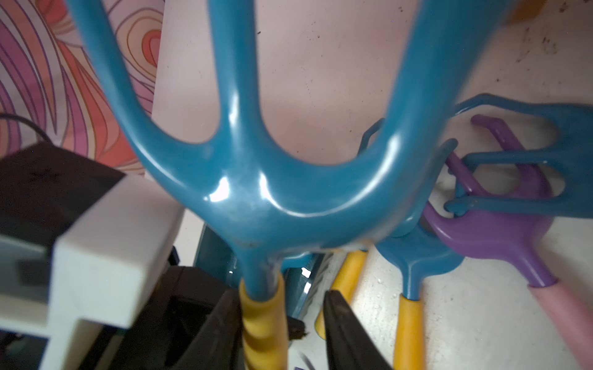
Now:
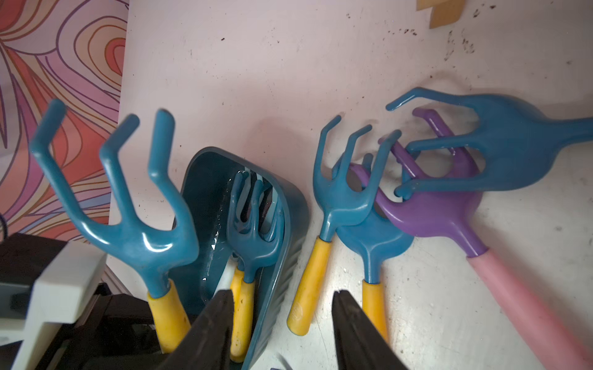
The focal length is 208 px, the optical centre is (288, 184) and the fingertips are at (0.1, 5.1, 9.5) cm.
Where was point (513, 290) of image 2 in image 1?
[586, 331]
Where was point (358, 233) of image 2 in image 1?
[399, 246]
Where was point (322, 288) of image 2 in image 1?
[353, 296]
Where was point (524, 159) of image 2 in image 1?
out of view
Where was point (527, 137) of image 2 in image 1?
out of view
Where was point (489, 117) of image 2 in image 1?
[572, 131]
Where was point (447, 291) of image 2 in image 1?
[498, 318]
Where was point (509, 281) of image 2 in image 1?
[582, 319]
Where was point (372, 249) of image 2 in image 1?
[414, 264]
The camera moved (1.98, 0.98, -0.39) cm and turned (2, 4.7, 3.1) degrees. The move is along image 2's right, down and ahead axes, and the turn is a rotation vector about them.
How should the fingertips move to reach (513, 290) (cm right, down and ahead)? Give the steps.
In image 1: (586, 331)
Lens distortion: small, but non-square pixels can throw off triangulation
Depth ≈ 13.7 cm
Right of the camera ≈ 14.9 cm
Down from the camera ≈ 6.5 cm
Offset = (right, down, depth) − fingertips = (14.9, 6.5, 13.7) − (0.1, 5.1, 9.5) = (14.8, 1.4, 4.2) cm
Is that point where the fingertips would close? no
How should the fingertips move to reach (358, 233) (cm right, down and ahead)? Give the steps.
In image 1: (399, 246)
Lens distortion: small
With the camera's turn undone = (399, 246) rotated by (-2, -4.7, -3.1) degrees = (382, 246)
Parallax in x = 382 − 358 = 24 px
Pixels from centre = 382 − 288 = 94 px
Depth = (focal length × move right − pixels from centre × move ahead) / parallax = (208 × 1.98 − 94 × (-0.39)) / 24 = (411.84 − (-36.66)) / 24 = 448.5 / 24 = 18.7 cm
Right of the camera ≈ 6.4 cm
Down from the camera ≈ 4.2 cm
Offset = (right, down, depth) − fingertips = (6.4, 4.2, 18.7) − (0.1, 5.1, 9.5) = (6.3, -0.9, 9.2) cm
Is that point where the fingertips would close? no
